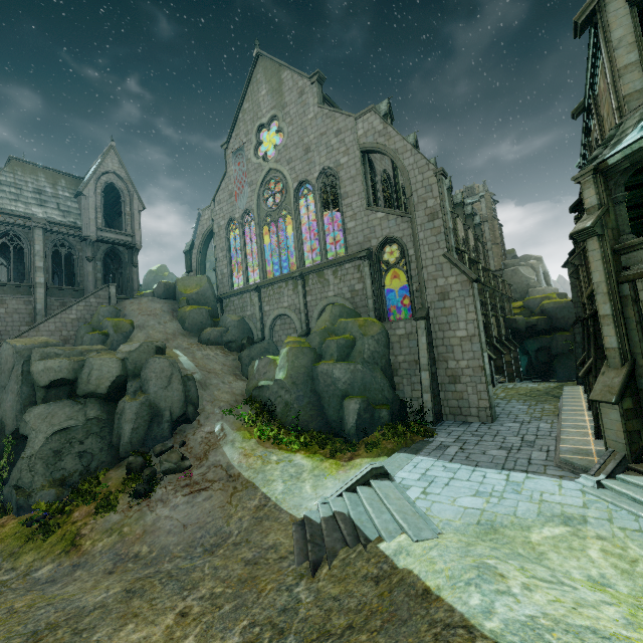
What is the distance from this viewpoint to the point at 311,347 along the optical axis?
65.7 feet

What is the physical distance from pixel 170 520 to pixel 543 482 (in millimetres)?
12691

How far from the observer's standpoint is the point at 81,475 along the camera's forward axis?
14750mm

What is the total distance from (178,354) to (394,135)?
20.1 meters

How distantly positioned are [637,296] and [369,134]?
17670 millimetres

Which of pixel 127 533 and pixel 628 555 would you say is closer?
pixel 628 555

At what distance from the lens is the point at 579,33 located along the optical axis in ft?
36.8

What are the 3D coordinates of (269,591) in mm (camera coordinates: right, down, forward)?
(-1228, 6404, 7633)

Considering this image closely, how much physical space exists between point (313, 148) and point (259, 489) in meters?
22.8

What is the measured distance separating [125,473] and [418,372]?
15.4 meters

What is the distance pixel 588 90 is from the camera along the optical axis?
14117 mm

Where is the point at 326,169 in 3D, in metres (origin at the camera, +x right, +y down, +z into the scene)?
(0.33, -11.11, 23.47)

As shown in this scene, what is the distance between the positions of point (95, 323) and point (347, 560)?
2568 centimetres

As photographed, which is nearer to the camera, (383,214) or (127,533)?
(127,533)

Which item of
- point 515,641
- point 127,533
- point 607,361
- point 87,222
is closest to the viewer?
point 515,641

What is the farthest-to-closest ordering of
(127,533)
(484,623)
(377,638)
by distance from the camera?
(127,533), (377,638), (484,623)

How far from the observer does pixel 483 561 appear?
587 cm

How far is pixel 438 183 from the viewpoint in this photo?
18.2 m

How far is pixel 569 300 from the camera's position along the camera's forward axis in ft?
140

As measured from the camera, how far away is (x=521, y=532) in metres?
7.34

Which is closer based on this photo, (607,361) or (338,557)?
(338,557)

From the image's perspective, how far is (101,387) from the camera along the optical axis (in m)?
16.3

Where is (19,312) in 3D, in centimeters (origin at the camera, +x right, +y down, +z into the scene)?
(-2286, -65, 2434)
